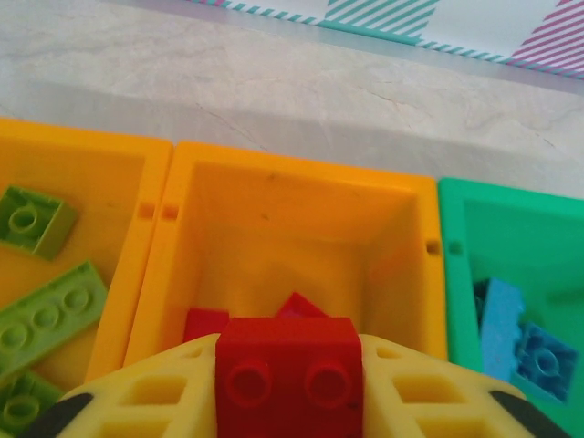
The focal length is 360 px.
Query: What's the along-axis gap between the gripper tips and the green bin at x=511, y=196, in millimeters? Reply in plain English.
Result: The fingertips would draw level with the green bin at x=511, y=196 after a forward move of 87 mm.
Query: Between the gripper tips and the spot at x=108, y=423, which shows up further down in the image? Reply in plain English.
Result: In the image, the spot at x=108, y=423 appears further down.
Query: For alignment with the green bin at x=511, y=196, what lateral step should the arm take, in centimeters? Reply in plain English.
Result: Measured sideways from the fingers, the position of the green bin at x=511, y=196 is 11 cm right.
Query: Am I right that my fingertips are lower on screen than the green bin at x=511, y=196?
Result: Yes.
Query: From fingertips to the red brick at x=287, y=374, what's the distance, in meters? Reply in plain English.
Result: Measured from the fingertips, the red brick at x=287, y=374 is 0.02 m away.
